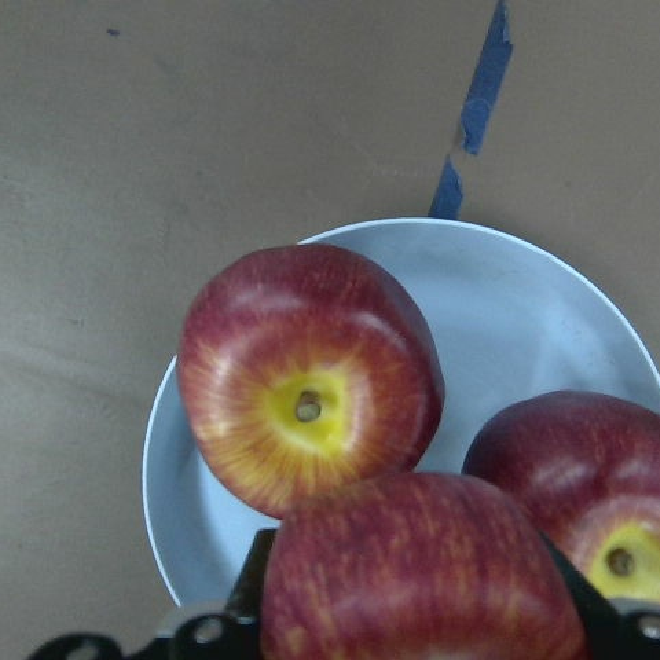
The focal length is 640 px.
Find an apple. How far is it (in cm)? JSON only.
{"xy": [310, 377], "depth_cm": 16.1}
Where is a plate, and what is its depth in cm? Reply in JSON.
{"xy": [523, 329], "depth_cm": 22.2}
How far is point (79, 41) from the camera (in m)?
0.216
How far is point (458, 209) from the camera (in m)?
0.222
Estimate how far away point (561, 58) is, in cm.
21.5
